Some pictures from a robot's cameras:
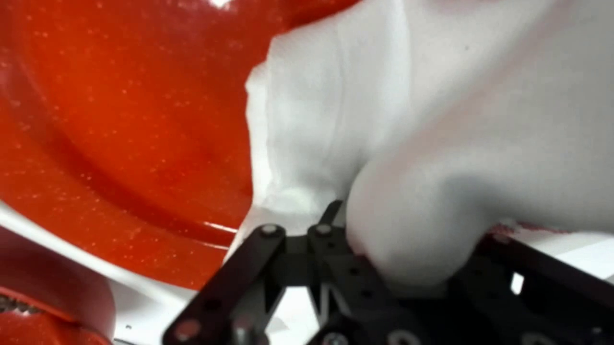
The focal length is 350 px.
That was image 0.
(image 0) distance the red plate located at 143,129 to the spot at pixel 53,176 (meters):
0.059
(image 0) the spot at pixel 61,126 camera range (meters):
0.168
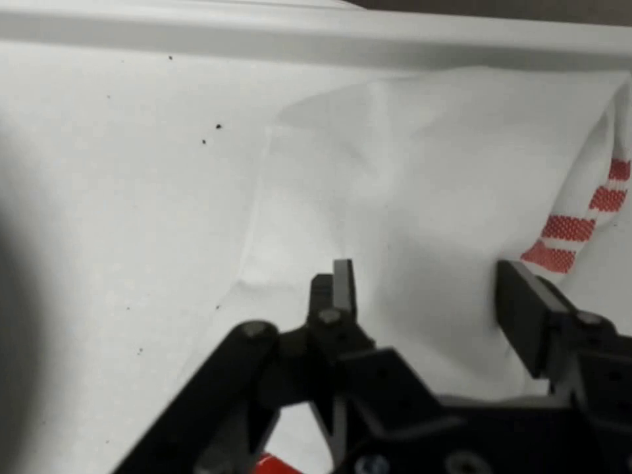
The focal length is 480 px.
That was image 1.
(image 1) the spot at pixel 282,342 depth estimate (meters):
0.119
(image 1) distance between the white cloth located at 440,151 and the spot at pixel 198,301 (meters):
0.138
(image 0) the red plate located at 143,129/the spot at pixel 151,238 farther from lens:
spot at pixel 151,238
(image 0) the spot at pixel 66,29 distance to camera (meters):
0.136
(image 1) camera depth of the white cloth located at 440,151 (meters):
0.187
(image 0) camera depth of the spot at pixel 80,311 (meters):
0.198
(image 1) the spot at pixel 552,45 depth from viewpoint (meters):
0.208
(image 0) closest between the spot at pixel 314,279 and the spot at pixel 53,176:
spot at pixel 314,279
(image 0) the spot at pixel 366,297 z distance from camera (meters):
0.087
